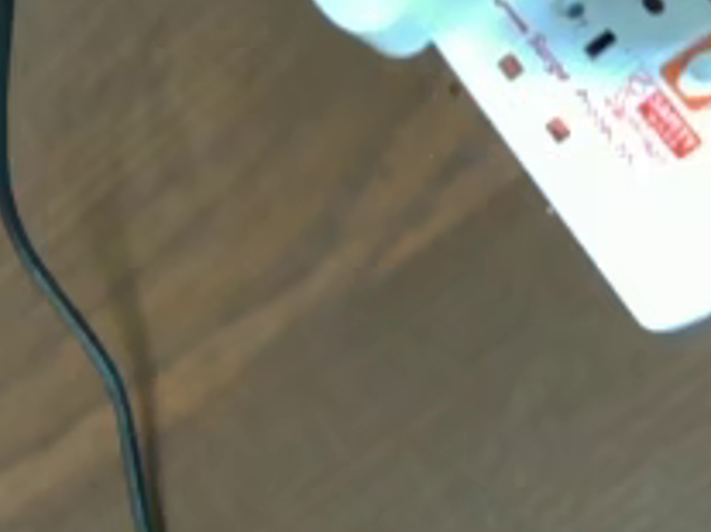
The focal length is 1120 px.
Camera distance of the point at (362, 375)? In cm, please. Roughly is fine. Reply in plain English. Relative to the camera, the point at (362, 375) sits at a depth of 33 cm.
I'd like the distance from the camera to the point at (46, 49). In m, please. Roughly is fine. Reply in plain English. The camera sees the point at (46, 49) at a depth of 0.39 m.
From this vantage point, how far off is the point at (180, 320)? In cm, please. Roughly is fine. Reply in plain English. Relative to the camera, the point at (180, 320) sits at a depth of 36 cm.
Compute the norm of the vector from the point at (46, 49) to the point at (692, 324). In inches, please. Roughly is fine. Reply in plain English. The distance from the point at (46, 49) to the point at (692, 324) is 9 in.
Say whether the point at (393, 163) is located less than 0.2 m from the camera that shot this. No.
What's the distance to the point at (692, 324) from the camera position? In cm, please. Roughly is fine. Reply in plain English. The z-distance from the camera to the point at (692, 324) is 29 cm.
